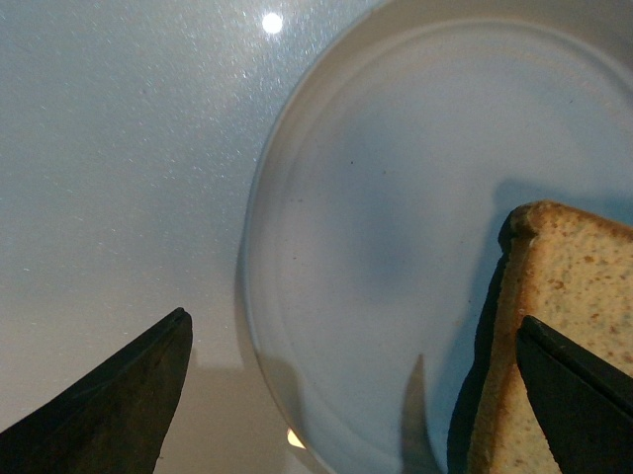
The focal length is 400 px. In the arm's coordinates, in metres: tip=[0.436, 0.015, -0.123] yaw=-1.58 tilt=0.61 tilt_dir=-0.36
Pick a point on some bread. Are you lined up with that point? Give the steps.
Bread: pixel (564, 286)
Where the gripper would land if lowered vertically: (313, 307)
Offset right in the image ≈ 0.080 m
Offset up in the image ≈ 0.009 m
Image right, in the arm's axes = (cos(yaw), sin(yaw)) = (cos(-1.58), sin(-1.58)) = (-0.009, -1.000)
Image up, in the arm's axes = (-sin(yaw), cos(yaw)) = (1.000, -0.009)
Move = offset right · image right + offset up · image up = 0.080 · (-0.009, -1.000) + 0.009 · (1.000, -0.009) = (0.008, -0.080) m
New position = tip + move = (0.436, 0.015) + (0.008, -0.080) = (0.444, -0.065) m
Length of the move = √(0.008² + (-0.080)²) = 0.080 m
Lined up (within 0.02 m)? 0.080 ≥ 0.02, so no
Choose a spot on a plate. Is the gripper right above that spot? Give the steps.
Plate: pixel (396, 197)
Where the gripper would land if lowered vertically: (313, 307)
Offset right in the image ≈ 0.029 m
Offset up in the image ≈ 0.040 m
Image right, in the arm's axes = (cos(yaw), sin(yaw)) = (cos(-1.58), sin(-1.58)) = (-0.009, -1.000)
Image up, in the arm's axes = (-sin(yaw), cos(yaw)) = (1.000, -0.009)
Move = offset right · image right + offset up · image up = 0.029 · (-0.009, -1.000) + 0.040 · (1.000, -0.009) = (0.040, -0.029) m
New position = tip + move = (0.436, 0.015) + (0.040, -0.029) = (0.476, -0.014) m
Length of the move = √(0.040² + (-0.029)²) = 0.049 m
Lined up (within 0.02 m)? 0.049 ≥ 0.02, so no
